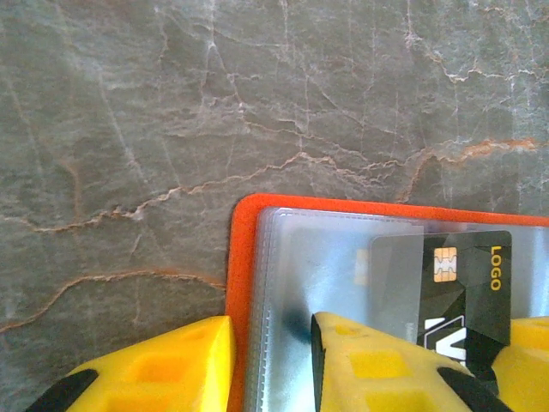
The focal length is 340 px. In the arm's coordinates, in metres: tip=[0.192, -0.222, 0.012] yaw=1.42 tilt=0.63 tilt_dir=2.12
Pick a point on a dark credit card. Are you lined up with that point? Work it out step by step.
Dark credit card: at (464, 325)
Where the gripper would land if lowered straight down: (274, 331)
Offset right in the picture ≈ 0.064 m
Offset up in the picture ≈ -0.007 m
Picture right, in the arm's axes = (cos(yaw), sin(yaw)) = (cos(1.42), sin(1.42)) = (0.150, 0.989)
Picture up, in the arm's axes = (-sin(yaw), cos(yaw)) = (-0.989, 0.150)
Move = offset right × picture right + offset up × picture up = 0.064 × (0.150, 0.989) + (-0.007) × (-0.989, 0.150) = (0.017, 0.062) m
Goal = tip + move = (0.192, -0.222) + (0.017, 0.062) = (0.209, -0.160) m
Distance to move = √(0.017² + 0.062²) = 0.064 m
Lined up (within 0.02 m)? 0.064 ≥ 0.02, so no
